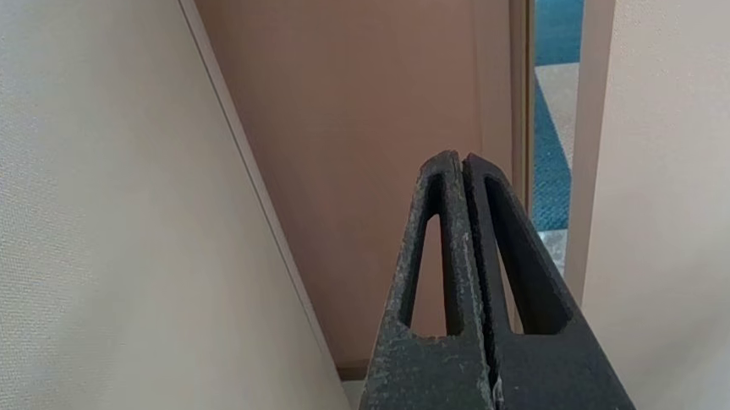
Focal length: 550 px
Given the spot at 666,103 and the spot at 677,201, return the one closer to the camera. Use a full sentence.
Comparing how far the spot at 666,103 and the spot at 677,201 are from the camera, the nearer is the spot at 666,103.
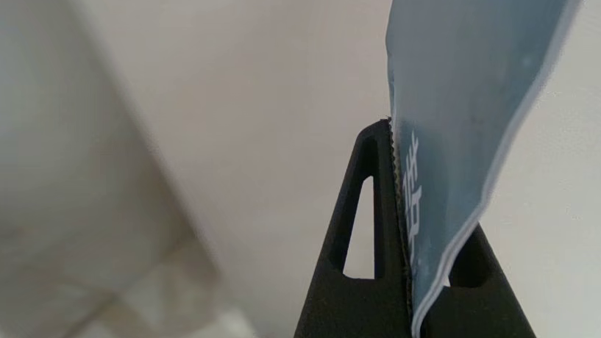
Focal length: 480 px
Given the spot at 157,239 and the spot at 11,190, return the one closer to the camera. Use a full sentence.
Comparing how far the spot at 157,239 and the spot at 11,190 are from the camera, the nearer is the spot at 11,190.
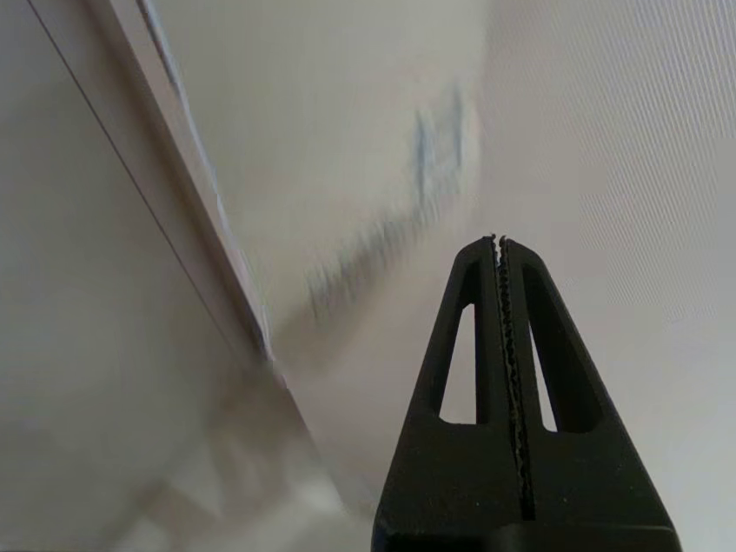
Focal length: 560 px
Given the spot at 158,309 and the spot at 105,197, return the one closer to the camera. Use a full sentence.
Comparing how far the spot at 158,309 and the spot at 105,197 are from the camera, the nearer is the spot at 105,197.
